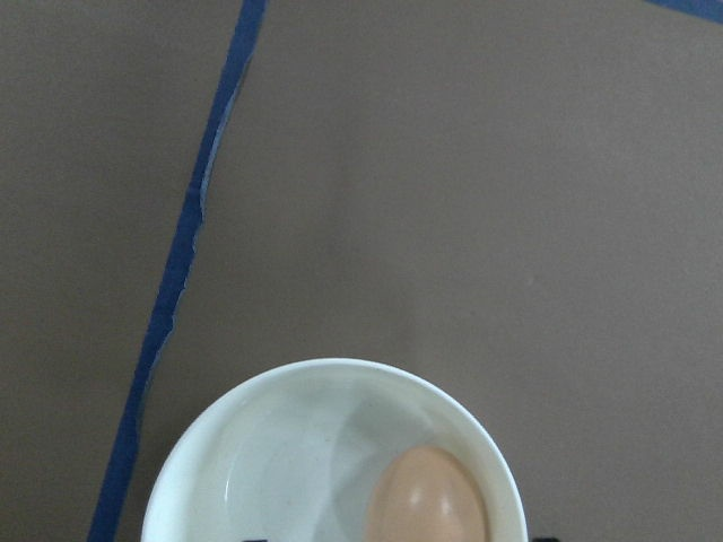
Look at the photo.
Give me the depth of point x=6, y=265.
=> The depth is 21.0 centimeters.
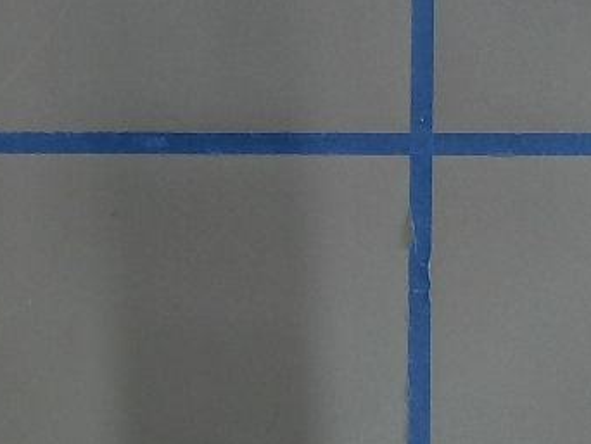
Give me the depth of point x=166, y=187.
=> The depth is 36.3 centimeters.
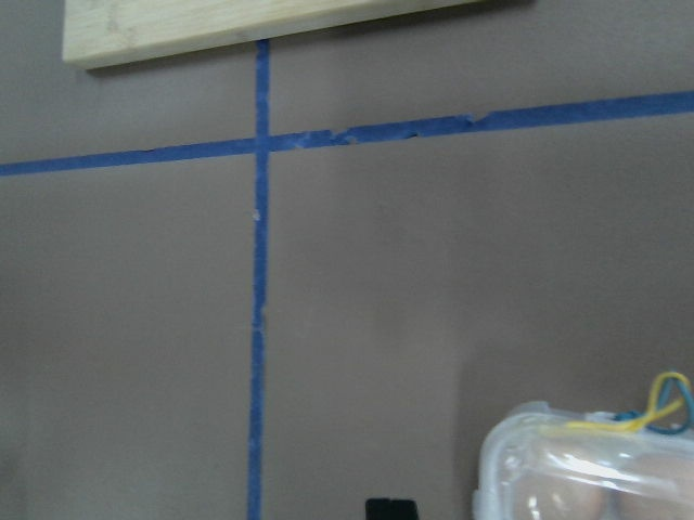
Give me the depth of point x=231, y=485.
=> The depth is 32.0 centimeters.
